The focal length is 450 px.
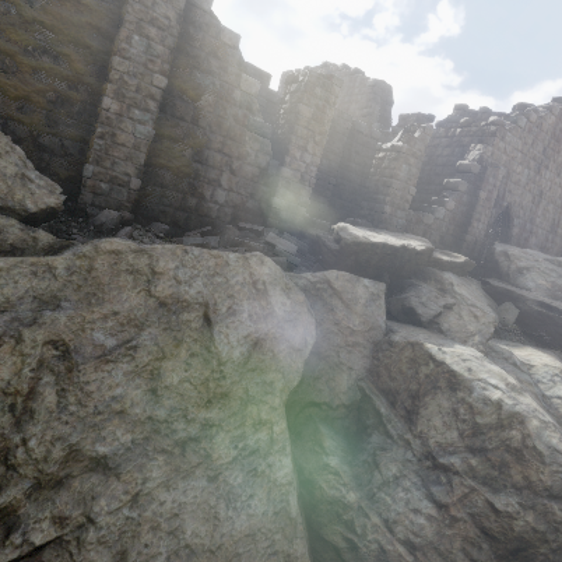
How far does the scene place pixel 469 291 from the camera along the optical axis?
15051mm

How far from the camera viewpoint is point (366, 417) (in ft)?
31.7

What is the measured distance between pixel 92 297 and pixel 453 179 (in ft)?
52.8

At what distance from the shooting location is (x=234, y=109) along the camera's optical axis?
12.7 m

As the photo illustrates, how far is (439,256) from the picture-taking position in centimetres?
1551

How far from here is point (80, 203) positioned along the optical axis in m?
10.9

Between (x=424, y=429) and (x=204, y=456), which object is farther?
(x=424, y=429)

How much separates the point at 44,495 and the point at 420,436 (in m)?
6.57

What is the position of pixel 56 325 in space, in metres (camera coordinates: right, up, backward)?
(-3.55, -0.68, -7.25)

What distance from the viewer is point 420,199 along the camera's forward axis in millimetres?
22126

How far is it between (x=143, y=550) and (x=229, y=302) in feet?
13.3

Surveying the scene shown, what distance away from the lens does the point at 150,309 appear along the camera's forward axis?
7.90m

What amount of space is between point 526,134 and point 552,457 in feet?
56.5

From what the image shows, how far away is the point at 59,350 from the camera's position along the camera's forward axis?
23.5 feet

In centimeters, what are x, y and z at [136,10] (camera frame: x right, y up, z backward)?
(-344, 647, -1041)

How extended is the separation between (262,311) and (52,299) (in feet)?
11.9

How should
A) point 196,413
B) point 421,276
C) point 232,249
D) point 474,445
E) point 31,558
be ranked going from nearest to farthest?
point 31,558, point 196,413, point 474,445, point 232,249, point 421,276

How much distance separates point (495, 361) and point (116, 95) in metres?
11.2

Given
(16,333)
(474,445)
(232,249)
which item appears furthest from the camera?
(232,249)

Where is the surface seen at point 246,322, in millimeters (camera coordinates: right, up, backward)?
(-633, -751, -8489)

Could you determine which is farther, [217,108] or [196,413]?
[217,108]

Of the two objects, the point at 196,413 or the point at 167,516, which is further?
the point at 196,413

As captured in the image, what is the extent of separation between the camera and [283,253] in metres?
11.7
